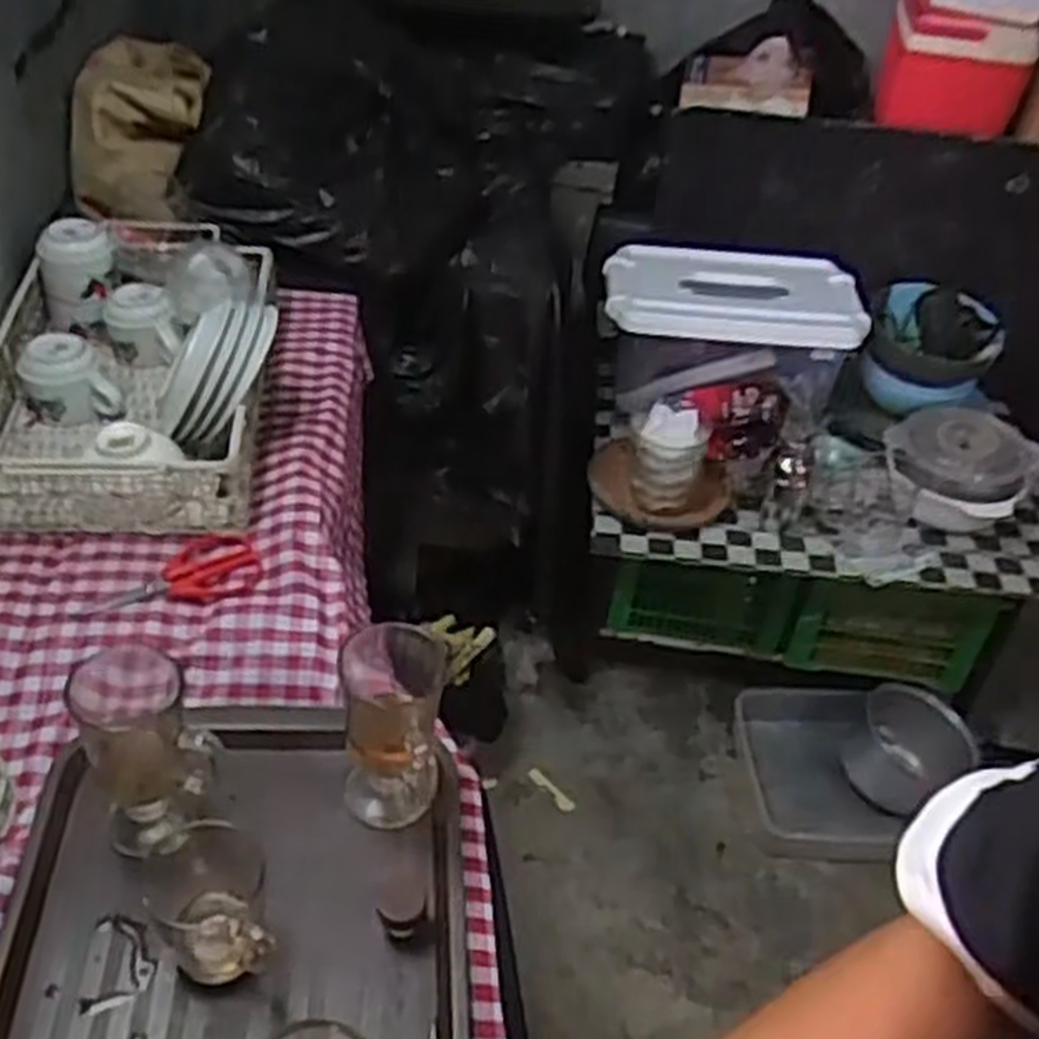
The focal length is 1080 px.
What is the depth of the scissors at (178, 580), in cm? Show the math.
Opposite edges: (68, 615), (262, 566)
Physical size across the line of sight ≈ 17.0 cm
Size in the image = √((262 − 68)² + (615 − 566)²) = 200 px
Depth = focal length × physical size ÷ size in the image = 1080 × 17.0 ÷ 200 = 91.8 cm
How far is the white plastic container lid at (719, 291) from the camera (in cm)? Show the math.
Opposite edges: (604, 286), (865, 308)
Physical size across the line of sight ≈ 39.9 cm
Size in the image = √((865 − 604)² + (308 − 286)²) = 262 px
Depth = focal length × physical size ÷ size in the image = 1080 × 39.9 ÷ 262 = 164.5 cm
